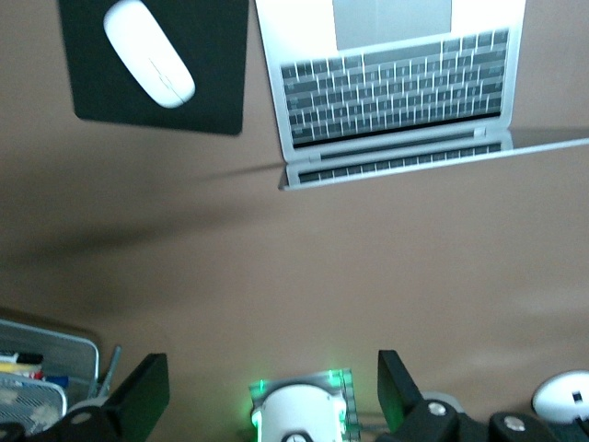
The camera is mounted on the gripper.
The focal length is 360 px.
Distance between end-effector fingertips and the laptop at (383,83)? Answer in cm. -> 37.7 centimeters.
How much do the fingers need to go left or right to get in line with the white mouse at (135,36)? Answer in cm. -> 16.7 centimeters left.
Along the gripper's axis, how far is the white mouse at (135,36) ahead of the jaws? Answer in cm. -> 24.4 centimeters.
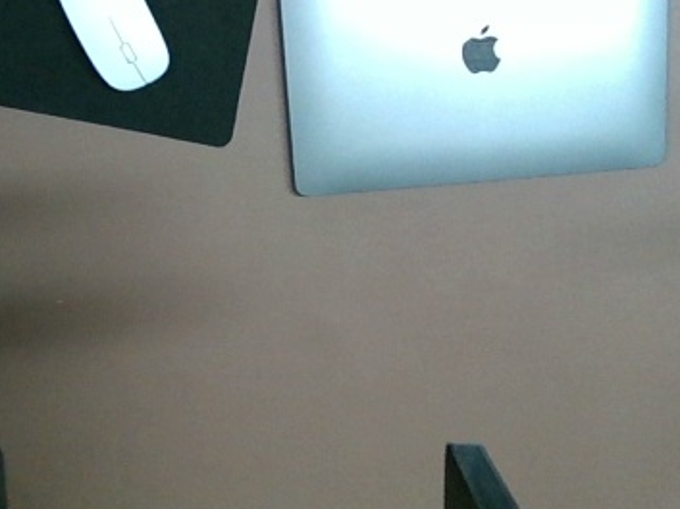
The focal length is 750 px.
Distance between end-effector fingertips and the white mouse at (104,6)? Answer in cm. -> 44.8 centimeters.
